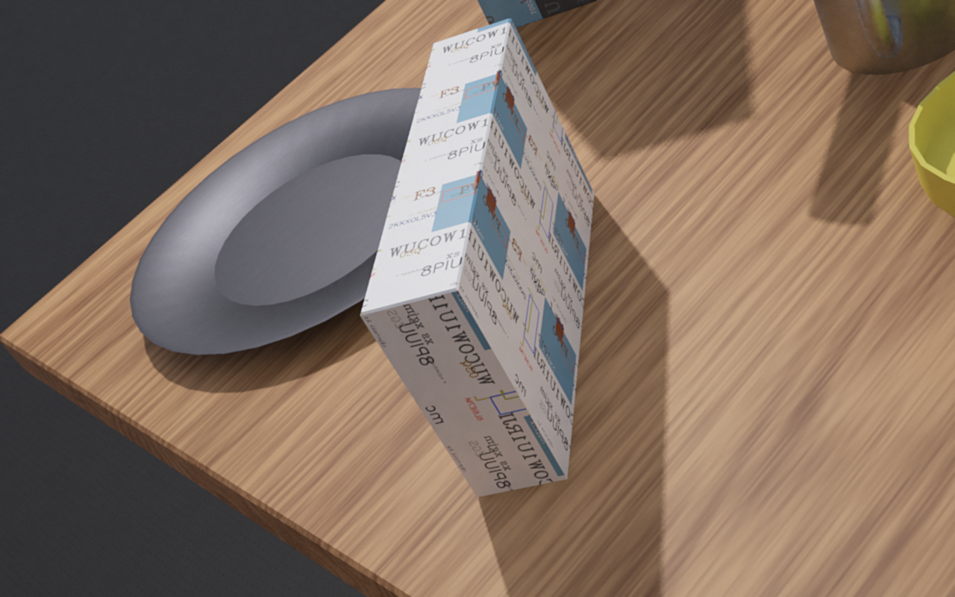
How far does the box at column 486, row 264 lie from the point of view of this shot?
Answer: 19.3 inches
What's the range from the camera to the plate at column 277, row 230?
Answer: 28.9 inches
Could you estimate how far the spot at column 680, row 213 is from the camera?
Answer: 23.8 inches
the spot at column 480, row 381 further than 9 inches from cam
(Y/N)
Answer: Y
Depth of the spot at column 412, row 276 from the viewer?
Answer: 18.7 inches
